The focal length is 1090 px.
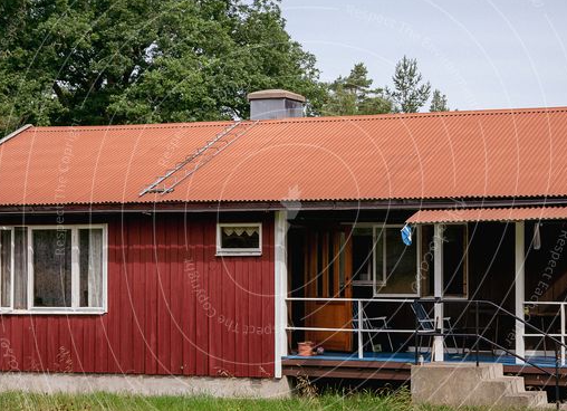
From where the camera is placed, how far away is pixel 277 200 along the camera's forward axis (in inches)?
681

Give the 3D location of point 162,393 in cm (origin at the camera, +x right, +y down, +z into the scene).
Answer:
(-205, 318, 1825)

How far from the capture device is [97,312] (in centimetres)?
1869

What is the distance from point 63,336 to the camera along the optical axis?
18.9 meters

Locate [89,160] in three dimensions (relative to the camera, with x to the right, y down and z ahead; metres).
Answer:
(-3.72, -0.87, 20.94)

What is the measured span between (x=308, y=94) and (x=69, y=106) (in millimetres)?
7445

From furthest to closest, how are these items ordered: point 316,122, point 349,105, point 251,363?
1. point 349,105
2. point 316,122
3. point 251,363

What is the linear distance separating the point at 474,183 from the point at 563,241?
197 cm

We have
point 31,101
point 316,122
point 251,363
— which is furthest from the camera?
point 31,101

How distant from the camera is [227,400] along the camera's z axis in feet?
56.7

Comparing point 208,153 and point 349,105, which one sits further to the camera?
point 349,105

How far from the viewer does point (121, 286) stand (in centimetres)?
1863

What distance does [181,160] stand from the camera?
20382mm

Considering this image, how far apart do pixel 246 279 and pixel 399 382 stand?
9.92 ft

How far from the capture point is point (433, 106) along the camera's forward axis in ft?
167

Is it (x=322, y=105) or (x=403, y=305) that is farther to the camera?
(x=322, y=105)

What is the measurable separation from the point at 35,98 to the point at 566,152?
17695mm

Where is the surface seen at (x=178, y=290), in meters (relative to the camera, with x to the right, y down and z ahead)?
(-1.78, 1.44, 18.31)

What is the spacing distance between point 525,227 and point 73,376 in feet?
26.8

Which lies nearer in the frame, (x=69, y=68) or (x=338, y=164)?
(x=338, y=164)

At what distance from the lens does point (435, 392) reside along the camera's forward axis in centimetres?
1602

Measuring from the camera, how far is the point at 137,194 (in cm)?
1845

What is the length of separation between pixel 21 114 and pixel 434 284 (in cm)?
1739
